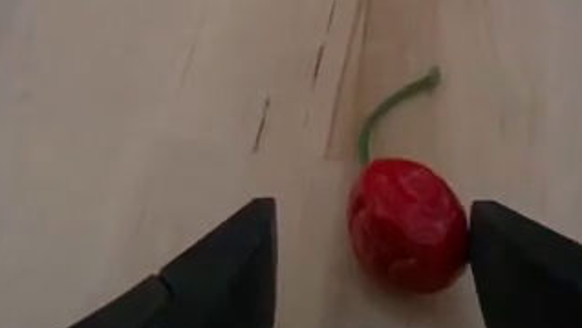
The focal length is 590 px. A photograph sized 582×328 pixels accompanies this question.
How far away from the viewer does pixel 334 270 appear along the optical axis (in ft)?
0.412

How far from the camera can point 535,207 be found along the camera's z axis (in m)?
0.129

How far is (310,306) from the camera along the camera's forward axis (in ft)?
0.401

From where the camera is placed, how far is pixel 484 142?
0.138 metres

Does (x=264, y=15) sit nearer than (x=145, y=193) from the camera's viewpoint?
No

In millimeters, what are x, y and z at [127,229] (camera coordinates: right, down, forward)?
(-36, 14, 132)

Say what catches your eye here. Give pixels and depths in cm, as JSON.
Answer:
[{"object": "thin green stem", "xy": [379, 109], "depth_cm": 14.3}, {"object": "small red cherry", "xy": [407, 222], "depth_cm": 10.6}]

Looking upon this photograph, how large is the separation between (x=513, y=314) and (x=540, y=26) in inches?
3.71

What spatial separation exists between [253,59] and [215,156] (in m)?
0.029

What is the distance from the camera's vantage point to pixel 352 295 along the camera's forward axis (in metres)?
0.123

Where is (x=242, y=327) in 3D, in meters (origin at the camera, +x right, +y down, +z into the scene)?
(-0.006, 0.022, 0.081)

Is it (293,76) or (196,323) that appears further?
(293,76)

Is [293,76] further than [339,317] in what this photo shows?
Yes

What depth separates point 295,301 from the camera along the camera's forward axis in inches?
4.84

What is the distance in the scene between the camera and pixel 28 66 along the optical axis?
0.153 meters

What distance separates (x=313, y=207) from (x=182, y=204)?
2.9 centimetres

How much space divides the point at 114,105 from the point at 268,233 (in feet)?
0.224

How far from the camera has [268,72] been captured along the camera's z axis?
0.491 ft
